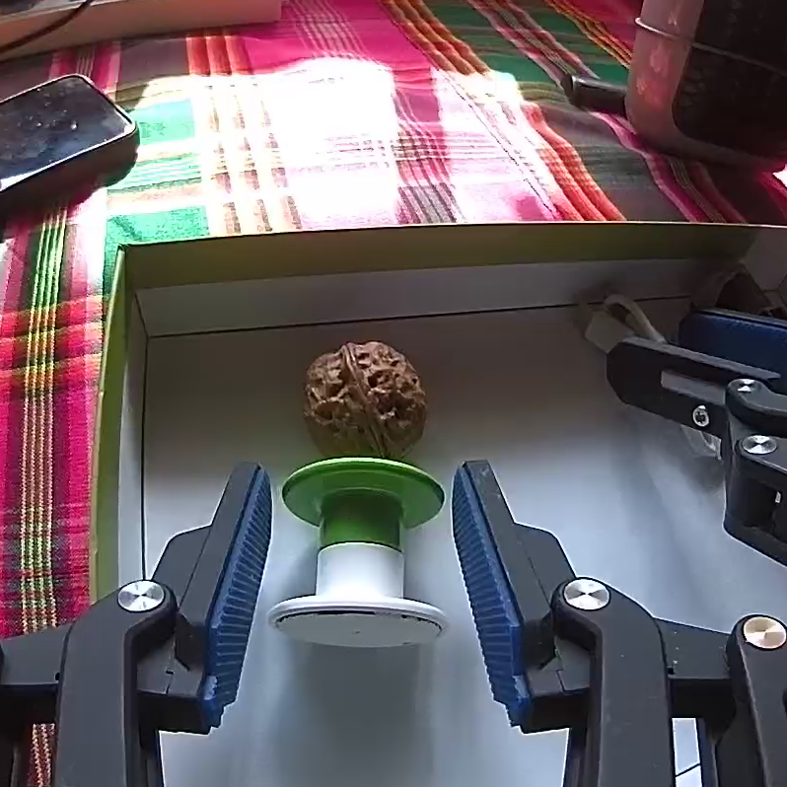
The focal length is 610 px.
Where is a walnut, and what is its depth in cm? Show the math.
Location: (367, 404)
Edge pixels: (305, 396), (426, 401)
Size in pixels = sqrt((426 - 305)**2 + (401 - 396)**2) = 121 px
Physical size ~ 2.7 cm
Distance from the camera = focal length * physical size / size in pixels = 610 * 2.7 / 121 = 13.6 cm
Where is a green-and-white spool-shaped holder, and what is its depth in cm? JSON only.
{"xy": [361, 502], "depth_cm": 11.3}
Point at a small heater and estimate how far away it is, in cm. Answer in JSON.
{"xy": [751, 8], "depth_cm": 19.9}
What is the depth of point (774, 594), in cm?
12.8
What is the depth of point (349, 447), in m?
0.134
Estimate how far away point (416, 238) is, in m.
0.155
